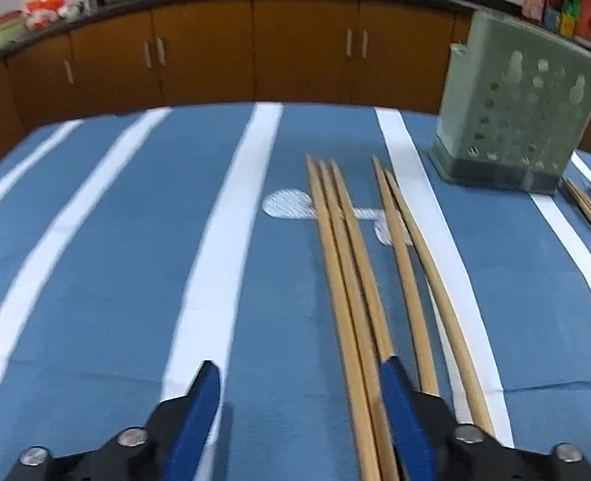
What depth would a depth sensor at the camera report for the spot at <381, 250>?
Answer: 8.2 inches.
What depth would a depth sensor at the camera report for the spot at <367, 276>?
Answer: 7.4 inches.
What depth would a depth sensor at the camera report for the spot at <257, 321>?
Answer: 6.6 inches.
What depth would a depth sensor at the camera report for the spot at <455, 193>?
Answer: 10.2 inches.
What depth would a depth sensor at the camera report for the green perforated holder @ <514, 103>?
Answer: 8.5 inches.
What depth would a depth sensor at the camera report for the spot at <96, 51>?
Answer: 43.7 inches.
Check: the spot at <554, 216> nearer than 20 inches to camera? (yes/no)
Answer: Yes.
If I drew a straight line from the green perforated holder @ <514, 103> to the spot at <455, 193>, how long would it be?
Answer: 3.5 inches.
